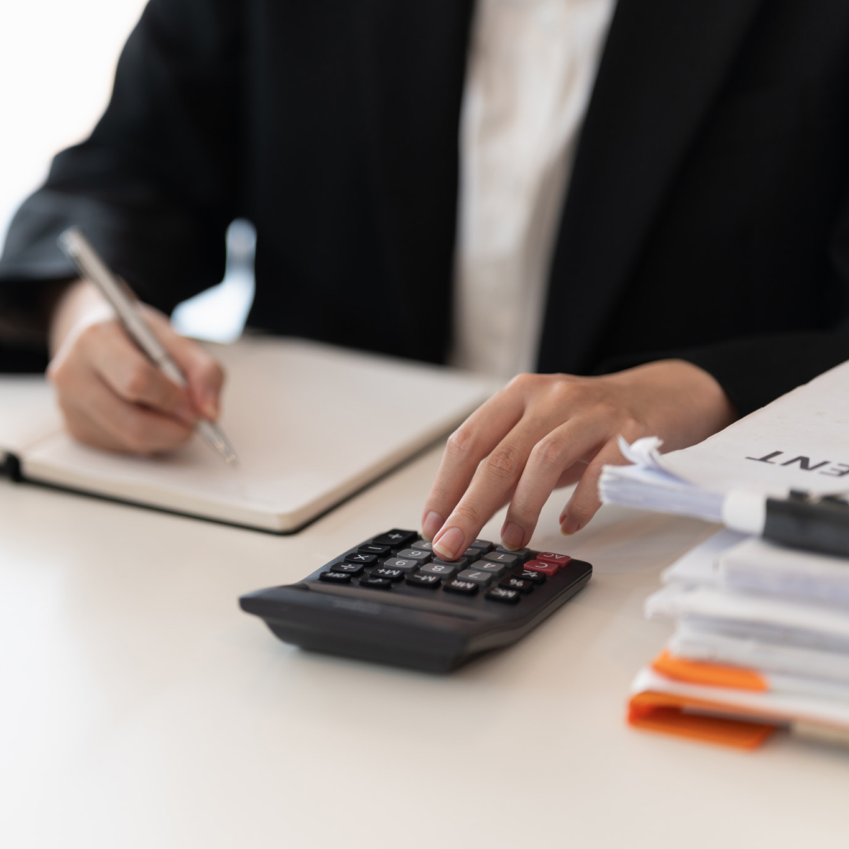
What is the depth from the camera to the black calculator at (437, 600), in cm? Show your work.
Edge pixels: (240, 605), (590, 565)
Physical size parallel to the image plane ≈ 15.5 cm
Size in pixels = √((590 − 240)² + (605 − 565)²) = 352 px
Focal length ≈ 3000 px
Distance = focal length × physical size ÷ size in pixels = 3000 × 15.5 ÷ 352 = 132.1 cm
